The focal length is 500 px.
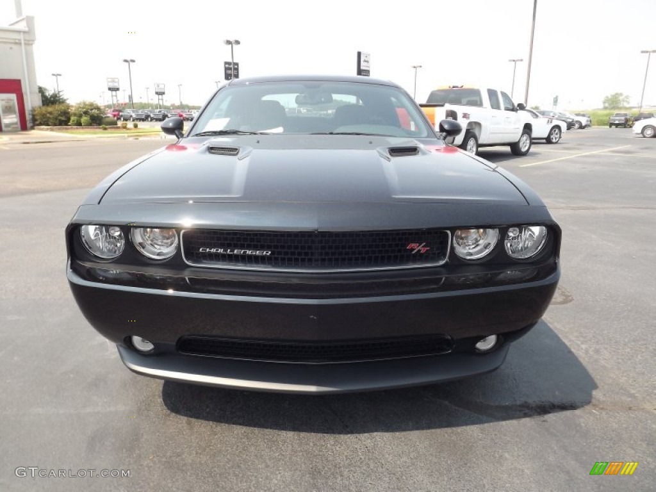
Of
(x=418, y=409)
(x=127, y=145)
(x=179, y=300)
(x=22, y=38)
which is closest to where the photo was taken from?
(x=179, y=300)

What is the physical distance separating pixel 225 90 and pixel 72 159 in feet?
42.2

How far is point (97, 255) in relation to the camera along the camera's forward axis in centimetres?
200

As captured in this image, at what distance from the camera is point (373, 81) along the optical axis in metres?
3.88

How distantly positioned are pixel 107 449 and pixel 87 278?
71 centimetres

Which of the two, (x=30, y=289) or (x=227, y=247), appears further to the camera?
(x=30, y=289)

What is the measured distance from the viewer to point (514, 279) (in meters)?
2.03

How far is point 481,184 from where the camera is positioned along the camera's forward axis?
2.18 m

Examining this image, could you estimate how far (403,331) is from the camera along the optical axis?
75.4 inches

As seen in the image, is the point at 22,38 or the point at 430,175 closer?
the point at 430,175

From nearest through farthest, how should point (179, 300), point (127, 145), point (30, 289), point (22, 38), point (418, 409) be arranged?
point (179, 300) → point (418, 409) → point (30, 289) → point (127, 145) → point (22, 38)

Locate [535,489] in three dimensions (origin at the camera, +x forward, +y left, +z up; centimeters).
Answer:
(183, -76, -89)

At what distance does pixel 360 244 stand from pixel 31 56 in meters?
39.5

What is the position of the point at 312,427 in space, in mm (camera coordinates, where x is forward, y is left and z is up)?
(2184, 68, -793)

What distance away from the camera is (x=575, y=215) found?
6781mm

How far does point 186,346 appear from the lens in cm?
203

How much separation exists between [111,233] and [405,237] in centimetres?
116

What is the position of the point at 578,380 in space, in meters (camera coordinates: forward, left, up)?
(2.59, -1.30, -0.70)

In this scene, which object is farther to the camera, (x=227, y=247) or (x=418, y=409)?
(x=418, y=409)

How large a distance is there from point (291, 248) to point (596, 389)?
1.76 meters

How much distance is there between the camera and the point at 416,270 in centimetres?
192

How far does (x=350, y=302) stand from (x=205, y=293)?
545 millimetres

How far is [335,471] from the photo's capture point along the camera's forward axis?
1.93 meters
